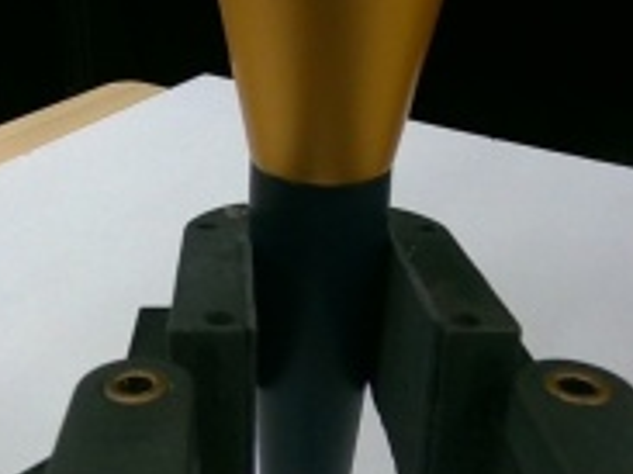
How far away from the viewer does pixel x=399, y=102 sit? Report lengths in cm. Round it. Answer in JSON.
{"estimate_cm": 7}

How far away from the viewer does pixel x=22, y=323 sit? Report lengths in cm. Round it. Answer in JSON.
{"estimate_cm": 33}

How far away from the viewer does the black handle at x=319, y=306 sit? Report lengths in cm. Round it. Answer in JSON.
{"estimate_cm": 8}

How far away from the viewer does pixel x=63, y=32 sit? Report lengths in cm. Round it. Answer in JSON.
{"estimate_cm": 140}

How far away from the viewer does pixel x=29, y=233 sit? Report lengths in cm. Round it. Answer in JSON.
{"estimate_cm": 39}

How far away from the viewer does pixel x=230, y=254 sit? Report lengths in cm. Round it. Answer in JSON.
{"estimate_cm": 8}

